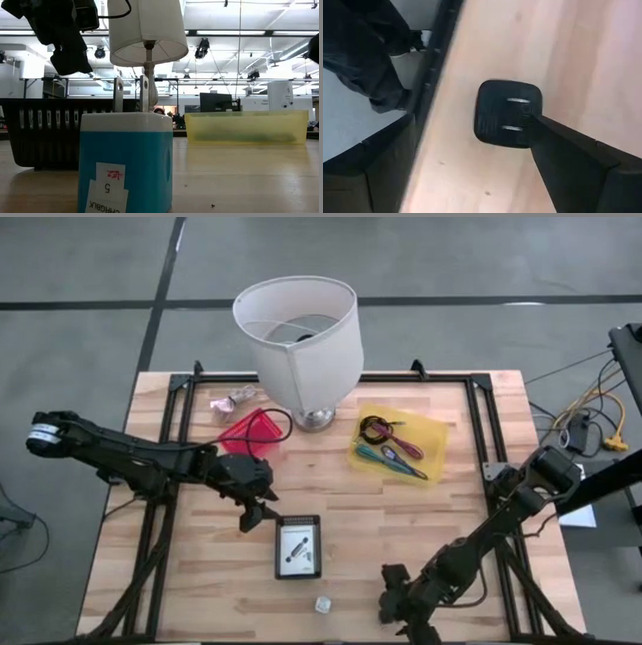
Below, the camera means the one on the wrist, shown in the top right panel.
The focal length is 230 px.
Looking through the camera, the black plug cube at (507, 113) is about 11 cm away.
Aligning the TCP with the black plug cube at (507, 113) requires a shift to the right.
